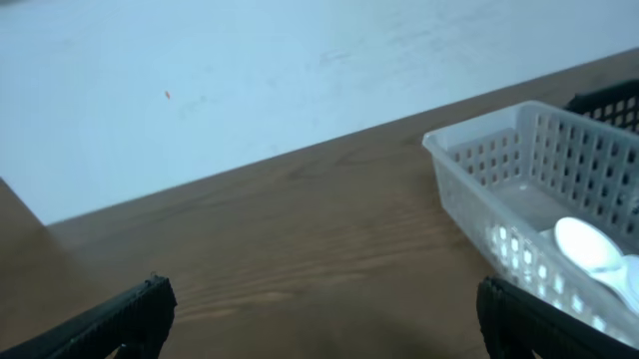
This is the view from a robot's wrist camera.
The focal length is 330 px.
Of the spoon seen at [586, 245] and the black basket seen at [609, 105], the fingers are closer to the spoon.
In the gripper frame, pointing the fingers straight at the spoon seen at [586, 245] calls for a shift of 0.216 m right and 0.092 m down.
